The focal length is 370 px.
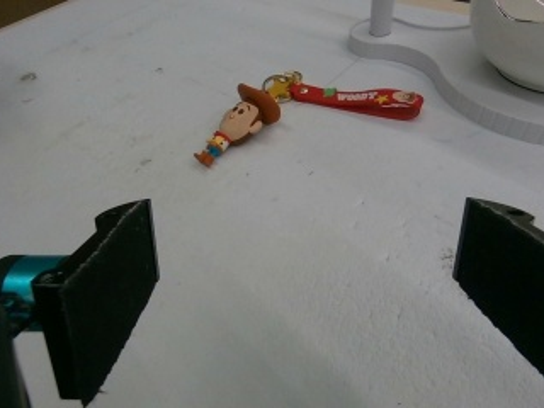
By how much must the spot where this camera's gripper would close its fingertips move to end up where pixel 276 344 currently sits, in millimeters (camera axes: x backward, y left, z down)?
(-60, 5, 59)

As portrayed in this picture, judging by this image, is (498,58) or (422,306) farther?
(498,58)

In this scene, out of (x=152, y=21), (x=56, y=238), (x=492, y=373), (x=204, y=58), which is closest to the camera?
(x=492, y=373)

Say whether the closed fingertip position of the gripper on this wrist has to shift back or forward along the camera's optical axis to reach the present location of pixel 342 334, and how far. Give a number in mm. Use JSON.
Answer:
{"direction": "forward", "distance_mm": 60}

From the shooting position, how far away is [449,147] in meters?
0.250

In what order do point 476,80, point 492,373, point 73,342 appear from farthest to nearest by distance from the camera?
point 476,80 > point 492,373 > point 73,342

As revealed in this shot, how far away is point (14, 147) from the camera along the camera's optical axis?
12.27 inches

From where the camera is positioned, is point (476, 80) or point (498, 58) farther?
point (476, 80)

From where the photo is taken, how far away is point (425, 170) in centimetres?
23.6

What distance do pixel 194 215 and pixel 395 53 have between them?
0.236 m

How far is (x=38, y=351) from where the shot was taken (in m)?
0.185

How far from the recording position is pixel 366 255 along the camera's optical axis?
199mm

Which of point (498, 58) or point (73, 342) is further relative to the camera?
point (498, 58)

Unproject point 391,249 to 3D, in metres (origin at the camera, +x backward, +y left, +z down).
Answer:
(-0.200, -0.064, 0.024)

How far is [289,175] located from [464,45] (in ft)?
0.684

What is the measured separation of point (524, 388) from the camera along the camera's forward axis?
0.488 ft

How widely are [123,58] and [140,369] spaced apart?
346 mm

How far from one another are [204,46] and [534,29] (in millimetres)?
296

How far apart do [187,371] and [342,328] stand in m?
0.074

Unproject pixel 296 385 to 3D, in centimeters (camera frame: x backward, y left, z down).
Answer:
(-16.1, -1.1, 7.9)

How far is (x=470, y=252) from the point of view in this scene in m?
0.095

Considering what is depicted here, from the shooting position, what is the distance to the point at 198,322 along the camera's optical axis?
0.608 ft

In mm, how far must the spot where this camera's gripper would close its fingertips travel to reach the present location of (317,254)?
95

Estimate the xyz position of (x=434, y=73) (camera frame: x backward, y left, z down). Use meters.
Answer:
(-0.307, -0.134, -0.108)

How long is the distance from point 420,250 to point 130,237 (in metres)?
0.159

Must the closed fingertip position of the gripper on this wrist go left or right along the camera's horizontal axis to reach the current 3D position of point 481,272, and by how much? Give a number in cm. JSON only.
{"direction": "right", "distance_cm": 4.4}

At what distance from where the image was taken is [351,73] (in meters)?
0.329
